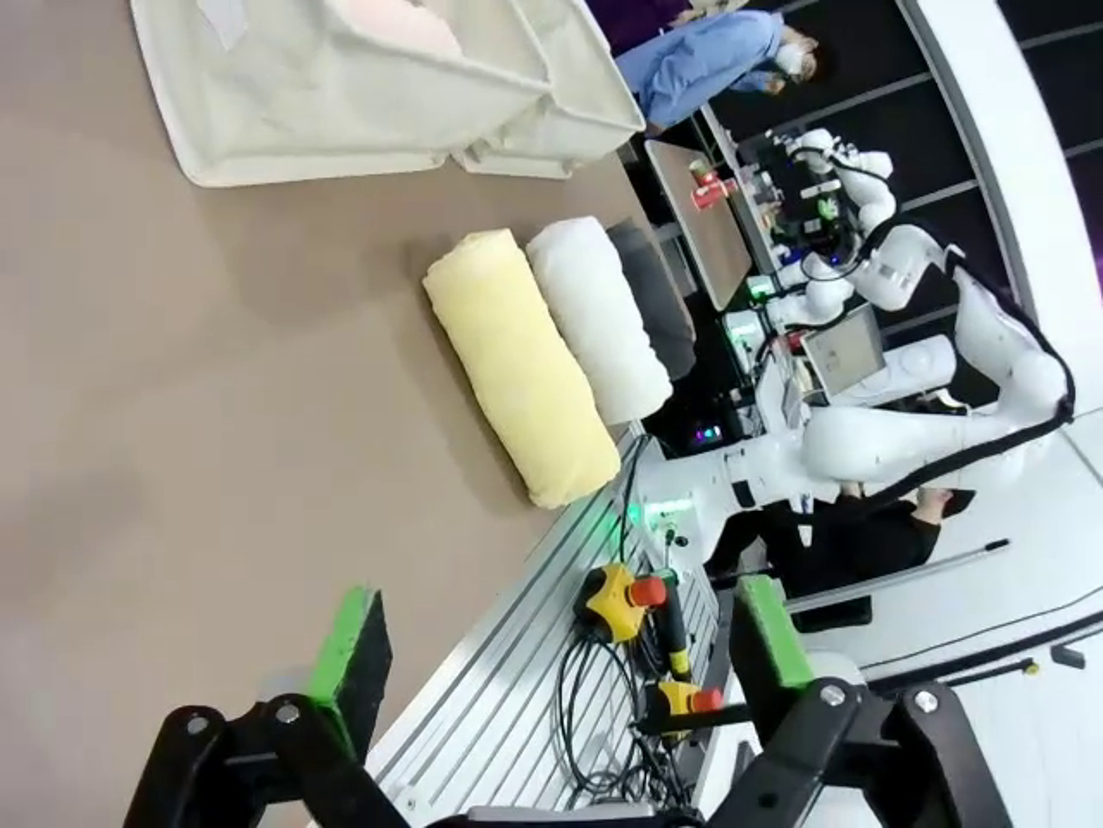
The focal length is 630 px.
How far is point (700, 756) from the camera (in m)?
0.883
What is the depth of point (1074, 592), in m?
2.063
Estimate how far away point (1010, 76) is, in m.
2.785
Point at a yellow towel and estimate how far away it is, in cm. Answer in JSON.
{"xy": [529, 387], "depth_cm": 45.3}
